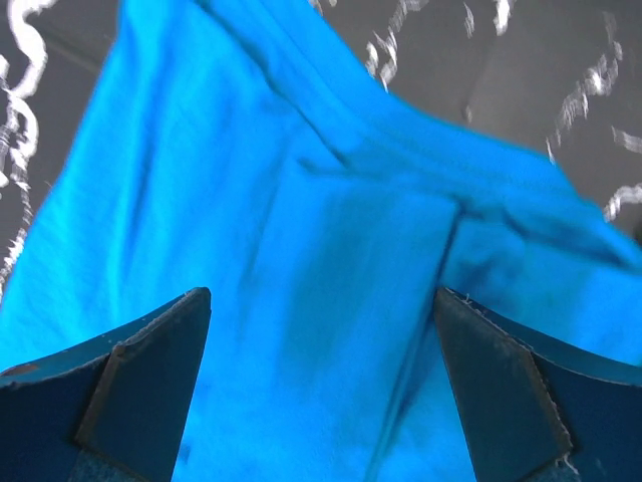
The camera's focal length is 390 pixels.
(1) How far ahead of the fingertips, along the approach axis, is the blue cloth located at (x=244, y=166)?
Solution: 0.051 m
(2) The blue cloth located at (x=244, y=166) — left of the gripper or not?
Solution: yes
